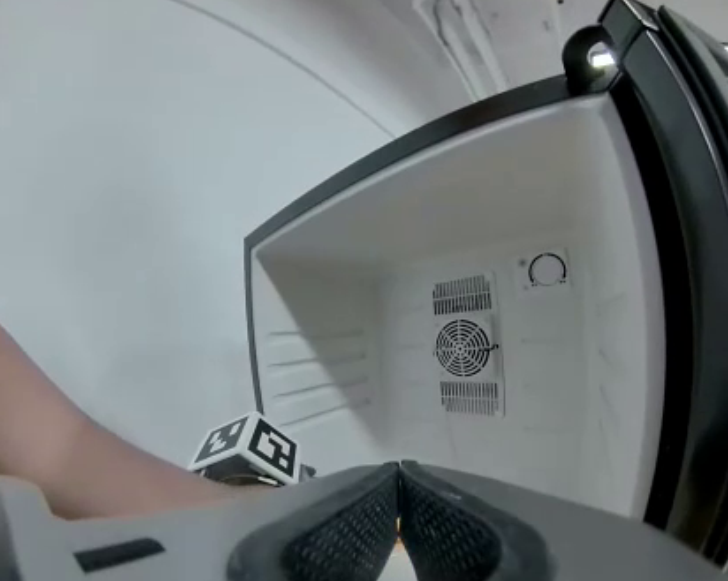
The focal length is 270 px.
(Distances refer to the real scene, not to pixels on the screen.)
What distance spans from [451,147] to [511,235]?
174 mm

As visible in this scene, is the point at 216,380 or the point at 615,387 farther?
the point at 216,380

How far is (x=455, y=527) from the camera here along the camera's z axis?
60 mm

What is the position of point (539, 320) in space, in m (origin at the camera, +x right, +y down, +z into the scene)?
(0.203, 0.031, 0.266)

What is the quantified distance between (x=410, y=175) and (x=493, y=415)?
30.1 centimetres

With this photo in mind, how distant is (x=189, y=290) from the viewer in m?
0.538

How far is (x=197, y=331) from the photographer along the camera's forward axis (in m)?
0.534

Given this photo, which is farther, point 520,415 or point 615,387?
point 520,415

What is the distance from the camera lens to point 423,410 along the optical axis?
1.204ft

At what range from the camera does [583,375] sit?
0.226 m

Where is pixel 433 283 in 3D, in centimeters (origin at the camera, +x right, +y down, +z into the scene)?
(9.8, -1.1, 36.7)

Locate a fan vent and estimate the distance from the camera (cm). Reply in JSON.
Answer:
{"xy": [463, 347], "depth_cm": 33.0}

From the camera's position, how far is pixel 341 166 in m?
0.977

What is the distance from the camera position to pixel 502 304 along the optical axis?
29.8 cm

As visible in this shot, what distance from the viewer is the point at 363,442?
1.286ft

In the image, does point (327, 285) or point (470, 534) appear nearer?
point (470, 534)

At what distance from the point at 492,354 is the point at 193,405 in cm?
57.9

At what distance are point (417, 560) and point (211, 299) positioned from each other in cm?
62.1
